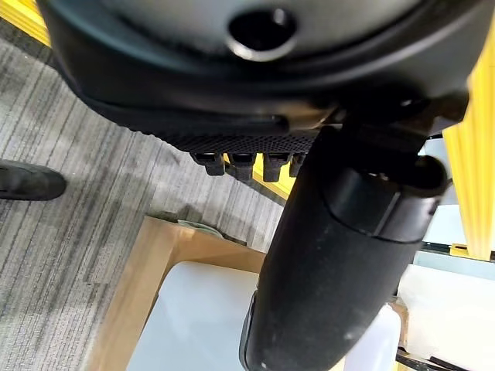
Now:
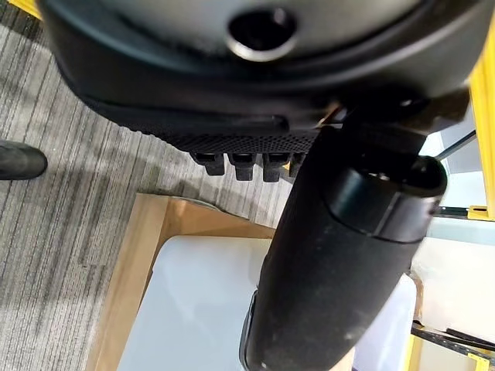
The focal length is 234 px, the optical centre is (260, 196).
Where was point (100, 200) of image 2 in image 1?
[111, 221]
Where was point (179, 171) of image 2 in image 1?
[186, 196]
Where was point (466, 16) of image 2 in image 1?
on the gripper
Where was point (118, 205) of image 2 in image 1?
[127, 226]
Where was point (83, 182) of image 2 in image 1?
[96, 204]
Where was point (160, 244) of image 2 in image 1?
[167, 269]
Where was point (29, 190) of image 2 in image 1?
[45, 210]
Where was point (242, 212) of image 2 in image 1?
[241, 235]
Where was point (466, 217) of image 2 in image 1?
[449, 253]
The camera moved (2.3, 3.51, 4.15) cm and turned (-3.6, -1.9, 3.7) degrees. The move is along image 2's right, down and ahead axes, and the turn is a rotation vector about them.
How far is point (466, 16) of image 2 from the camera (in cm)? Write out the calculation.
Match in image 1: it moves with the camera, so can't triangulate
Estimated depth ≈ 4.1 cm
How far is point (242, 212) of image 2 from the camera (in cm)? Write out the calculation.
Match in image 1: (241, 235)
Lens distortion: small
Without the rotation = (241, 235) rotated by (3.6, 1.9, -3.7) degrees = (251, 221)
Parallax in x = 251 − 242 = 9 px, too small to triangulate
Estimated depth ≈ 74.2 cm
